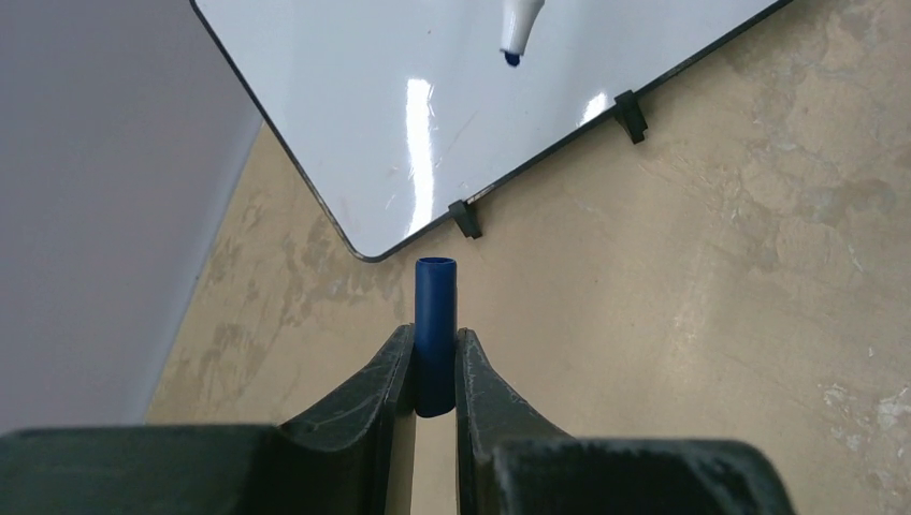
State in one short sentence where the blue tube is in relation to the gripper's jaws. The blue tube is between the gripper's two jaws.
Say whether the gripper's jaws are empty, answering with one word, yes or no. No
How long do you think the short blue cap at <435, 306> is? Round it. 4 centimetres
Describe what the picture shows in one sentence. A dark gripper holds a blue cap-like tube above a worn tan surface, near a glossy white board with black edging and a white marker with a blue tip.
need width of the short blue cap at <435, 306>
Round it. 1 centimetre
